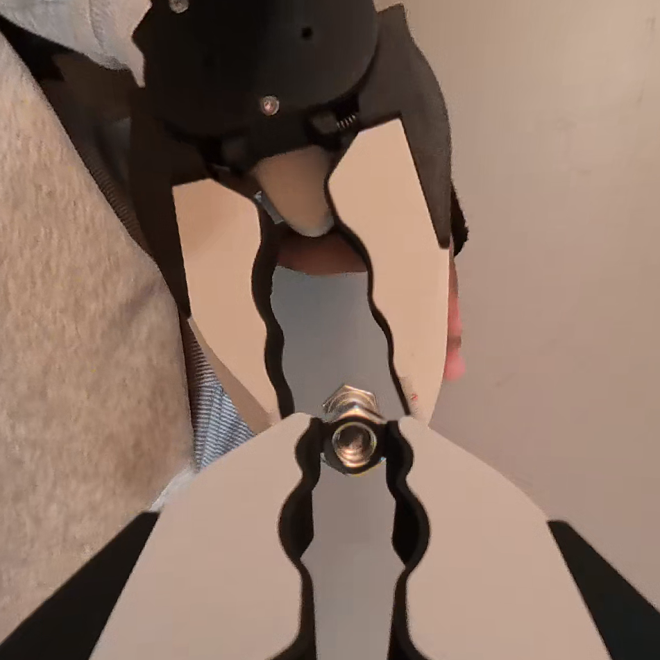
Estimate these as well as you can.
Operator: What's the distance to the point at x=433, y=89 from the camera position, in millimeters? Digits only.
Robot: 184
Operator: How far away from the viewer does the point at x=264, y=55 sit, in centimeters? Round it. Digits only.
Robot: 19
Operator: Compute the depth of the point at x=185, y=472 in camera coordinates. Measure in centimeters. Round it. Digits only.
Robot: 30
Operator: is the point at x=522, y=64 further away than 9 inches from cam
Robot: yep
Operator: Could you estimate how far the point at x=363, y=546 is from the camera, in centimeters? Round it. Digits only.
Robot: 29
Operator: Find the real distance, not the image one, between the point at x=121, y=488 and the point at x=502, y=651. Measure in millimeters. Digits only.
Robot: 253
